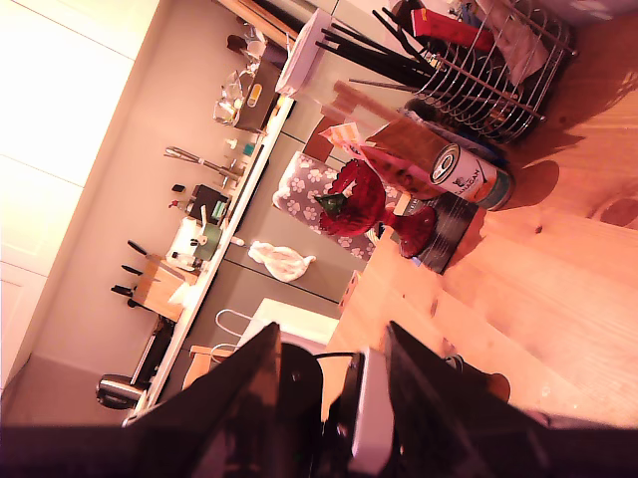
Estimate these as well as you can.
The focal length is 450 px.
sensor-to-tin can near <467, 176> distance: 0.5 m
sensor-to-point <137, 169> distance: 2.2 m
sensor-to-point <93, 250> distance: 2.3 m
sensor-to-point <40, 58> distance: 1.9 m
